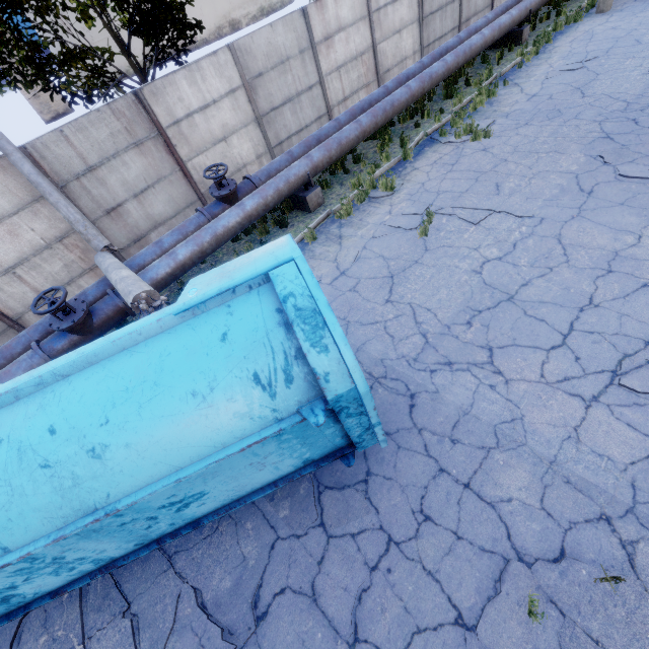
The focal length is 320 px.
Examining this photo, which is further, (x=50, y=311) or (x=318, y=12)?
(x=318, y=12)

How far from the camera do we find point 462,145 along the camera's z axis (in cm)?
927

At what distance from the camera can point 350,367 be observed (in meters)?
2.66

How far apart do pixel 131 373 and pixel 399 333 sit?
4.10m

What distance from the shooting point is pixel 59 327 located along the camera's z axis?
607 cm

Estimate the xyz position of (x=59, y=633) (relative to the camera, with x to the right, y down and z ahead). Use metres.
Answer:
(-3.32, 3.87, 4.07)

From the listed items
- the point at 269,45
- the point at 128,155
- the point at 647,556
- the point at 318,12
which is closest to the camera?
the point at 647,556

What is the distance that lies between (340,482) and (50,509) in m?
3.04

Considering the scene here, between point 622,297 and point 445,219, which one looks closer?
point 622,297

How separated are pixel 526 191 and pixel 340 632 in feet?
27.5

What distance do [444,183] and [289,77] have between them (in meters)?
6.26

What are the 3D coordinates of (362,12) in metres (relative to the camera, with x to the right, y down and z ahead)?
(1.30, -10.69, 11.12)

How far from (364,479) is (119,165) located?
9.20 m

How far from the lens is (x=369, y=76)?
1238cm

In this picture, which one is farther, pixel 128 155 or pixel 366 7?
pixel 366 7

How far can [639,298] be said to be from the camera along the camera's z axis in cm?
482

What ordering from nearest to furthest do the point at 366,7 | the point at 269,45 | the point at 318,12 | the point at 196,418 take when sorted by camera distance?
the point at 196,418, the point at 269,45, the point at 318,12, the point at 366,7

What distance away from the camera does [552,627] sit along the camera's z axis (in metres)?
3.00

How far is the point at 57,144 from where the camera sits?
7.29 meters

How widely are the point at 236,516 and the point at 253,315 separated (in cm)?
313

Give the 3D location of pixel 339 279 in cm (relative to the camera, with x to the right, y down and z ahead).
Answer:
(32, -98, 701)

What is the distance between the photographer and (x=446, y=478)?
4.01 metres

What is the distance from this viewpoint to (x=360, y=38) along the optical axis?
11461 millimetres
